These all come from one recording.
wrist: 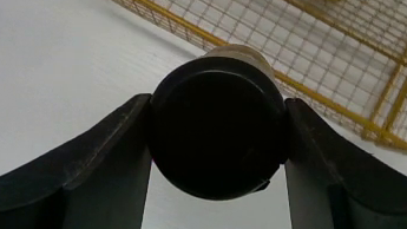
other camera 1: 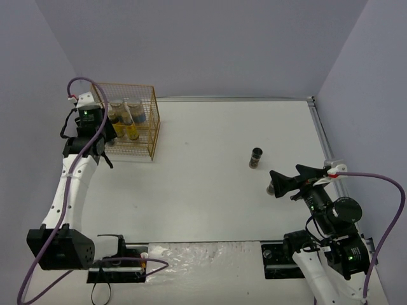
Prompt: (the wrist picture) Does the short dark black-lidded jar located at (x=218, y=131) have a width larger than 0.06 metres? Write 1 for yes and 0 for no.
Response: 0

